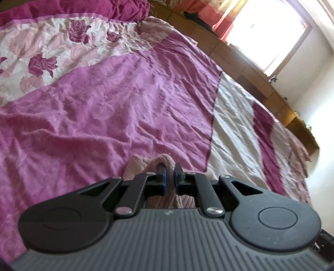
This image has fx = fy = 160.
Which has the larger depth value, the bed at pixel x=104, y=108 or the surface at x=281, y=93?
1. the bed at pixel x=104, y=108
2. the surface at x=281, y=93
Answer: 2
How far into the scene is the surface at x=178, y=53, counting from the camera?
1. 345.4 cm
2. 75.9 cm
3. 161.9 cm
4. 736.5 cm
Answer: 2
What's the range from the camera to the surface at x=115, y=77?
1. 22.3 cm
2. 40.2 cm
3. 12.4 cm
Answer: 2
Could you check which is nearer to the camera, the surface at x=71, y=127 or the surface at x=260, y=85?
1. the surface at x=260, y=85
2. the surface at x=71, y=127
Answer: 2
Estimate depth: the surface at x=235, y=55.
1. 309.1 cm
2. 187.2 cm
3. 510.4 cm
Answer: 2
